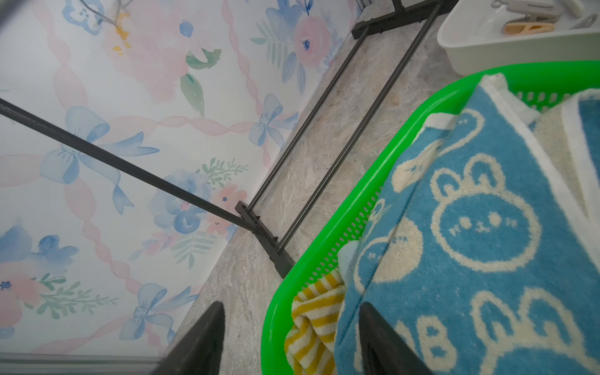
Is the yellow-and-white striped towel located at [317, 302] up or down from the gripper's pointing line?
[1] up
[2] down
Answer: 2
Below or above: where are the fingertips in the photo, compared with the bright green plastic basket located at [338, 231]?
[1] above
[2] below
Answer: 2
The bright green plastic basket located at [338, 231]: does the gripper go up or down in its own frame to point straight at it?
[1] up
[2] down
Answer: 2
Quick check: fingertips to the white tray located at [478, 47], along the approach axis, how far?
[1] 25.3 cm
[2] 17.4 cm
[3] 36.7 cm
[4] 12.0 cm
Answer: 1
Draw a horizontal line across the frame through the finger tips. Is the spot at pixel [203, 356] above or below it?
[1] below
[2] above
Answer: 1
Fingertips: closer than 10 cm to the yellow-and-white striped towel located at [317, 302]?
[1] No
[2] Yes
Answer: 1
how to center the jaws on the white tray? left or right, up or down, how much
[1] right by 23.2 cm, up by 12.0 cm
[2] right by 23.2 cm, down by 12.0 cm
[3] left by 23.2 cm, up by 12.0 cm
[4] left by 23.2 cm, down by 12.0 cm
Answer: 1
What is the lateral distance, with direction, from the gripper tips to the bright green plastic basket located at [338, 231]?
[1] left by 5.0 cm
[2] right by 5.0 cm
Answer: 2
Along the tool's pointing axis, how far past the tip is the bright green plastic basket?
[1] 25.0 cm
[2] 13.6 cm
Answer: 2
